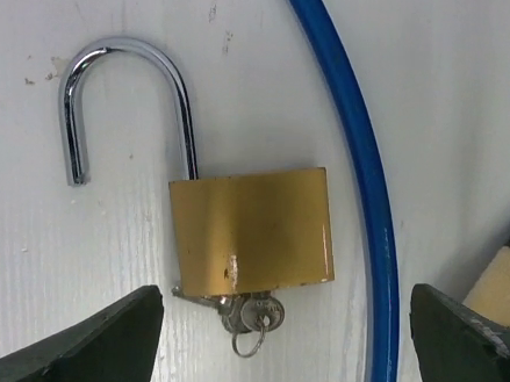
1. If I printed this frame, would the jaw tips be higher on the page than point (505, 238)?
No
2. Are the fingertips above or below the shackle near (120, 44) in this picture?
Below
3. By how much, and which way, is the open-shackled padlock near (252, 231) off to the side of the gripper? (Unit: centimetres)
Left 1.4 centimetres
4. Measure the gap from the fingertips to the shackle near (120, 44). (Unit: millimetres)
Around 128 millimetres
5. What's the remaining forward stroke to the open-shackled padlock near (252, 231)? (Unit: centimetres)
Around 4.3 centimetres
